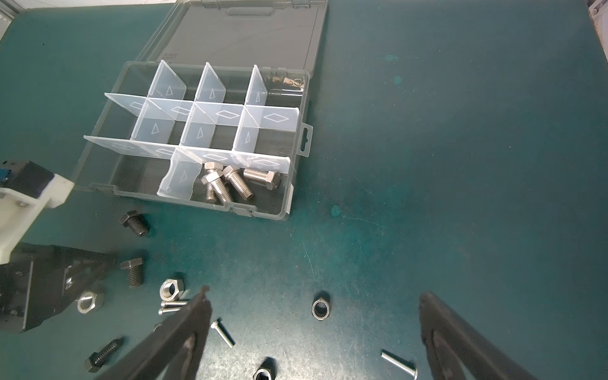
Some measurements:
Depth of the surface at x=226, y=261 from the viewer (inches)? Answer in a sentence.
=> From the viewpoint of this photo, the surface at x=226, y=261 is 11.3 inches away.
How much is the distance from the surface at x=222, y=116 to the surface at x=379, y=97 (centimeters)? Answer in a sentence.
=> Between the surface at x=222, y=116 and the surface at x=379, y=97, the distance is 24.3 centimeters.
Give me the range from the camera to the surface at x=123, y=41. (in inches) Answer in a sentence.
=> The surface at x=123, y=41 sits 17.4 inches from the camera.
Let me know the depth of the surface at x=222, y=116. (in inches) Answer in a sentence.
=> The distance between the lens and the surface at x=222, y=116 is 12.5 inches.
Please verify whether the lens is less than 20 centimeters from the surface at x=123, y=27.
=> no
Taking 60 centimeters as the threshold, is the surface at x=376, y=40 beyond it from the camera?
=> no
